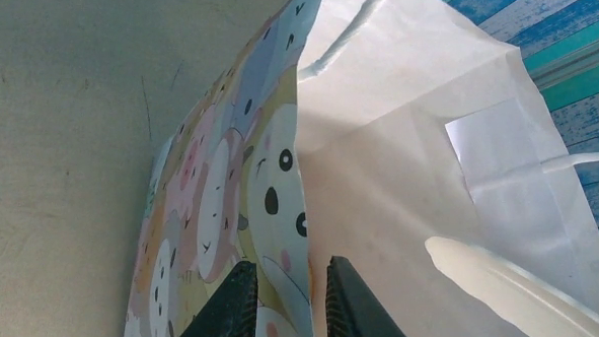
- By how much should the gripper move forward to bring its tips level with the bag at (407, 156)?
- Approximately 5.8 in.
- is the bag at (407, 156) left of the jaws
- No
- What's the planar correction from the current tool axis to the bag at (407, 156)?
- Right 2.9 in; down 1.9 in.
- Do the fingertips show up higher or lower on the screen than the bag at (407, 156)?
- Lower.
